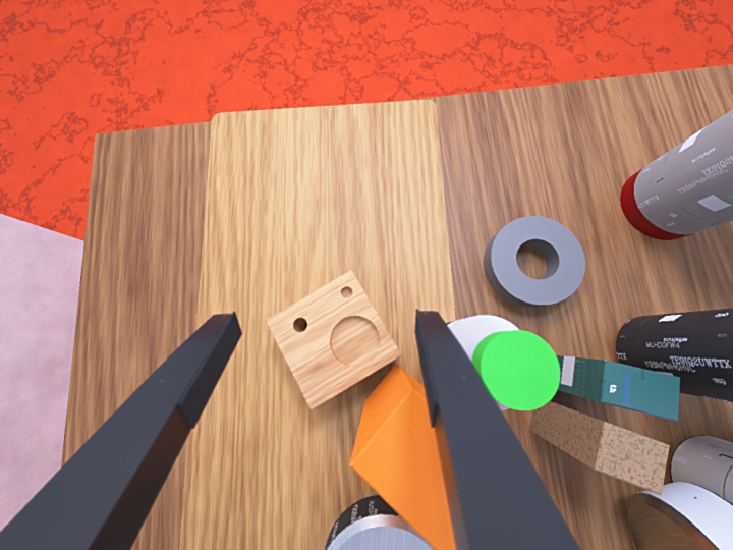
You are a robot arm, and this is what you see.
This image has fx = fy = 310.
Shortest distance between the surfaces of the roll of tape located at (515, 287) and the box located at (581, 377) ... 3.6 centimeters
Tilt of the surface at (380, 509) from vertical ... 0°
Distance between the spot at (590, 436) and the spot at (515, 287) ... 10.2 centimeters
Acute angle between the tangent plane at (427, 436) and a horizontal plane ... 0°
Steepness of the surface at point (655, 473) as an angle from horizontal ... 0°
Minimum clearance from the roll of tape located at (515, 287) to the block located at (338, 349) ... 9.2 centimeters
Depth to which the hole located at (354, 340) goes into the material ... 0.5 centimeters
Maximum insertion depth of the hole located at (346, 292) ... 0.5 centimeters
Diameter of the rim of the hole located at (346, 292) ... 0.8 centimeters
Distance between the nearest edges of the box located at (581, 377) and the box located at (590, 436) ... 0.9 centimeters
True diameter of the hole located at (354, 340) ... 3.3 centimeters
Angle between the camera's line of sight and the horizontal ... 78°
